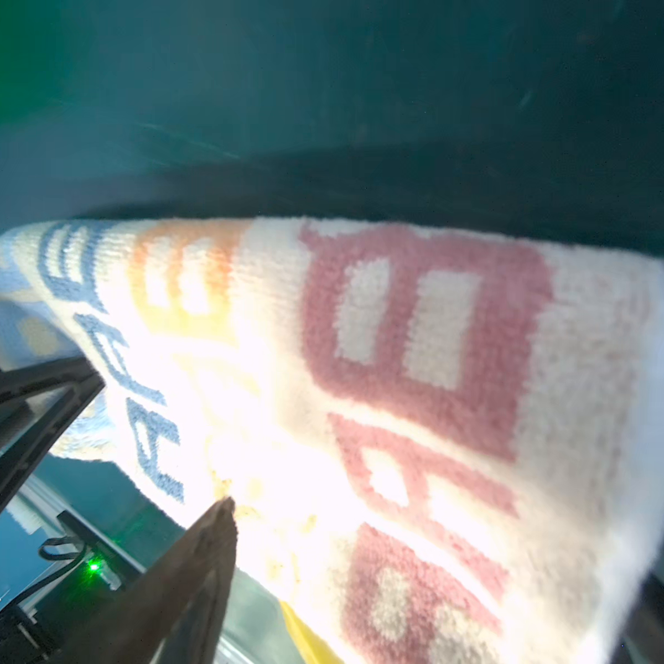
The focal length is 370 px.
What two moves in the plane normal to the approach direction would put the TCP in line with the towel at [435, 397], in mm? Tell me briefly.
Adjust 11 millimetres right and 41 millimetres up.
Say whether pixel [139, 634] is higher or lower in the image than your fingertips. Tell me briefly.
In the image, pixel [139, 634] appears lower than the fingertips.
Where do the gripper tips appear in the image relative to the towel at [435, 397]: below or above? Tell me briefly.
The gripper tips appear below the towel at [435, 397] in the image.
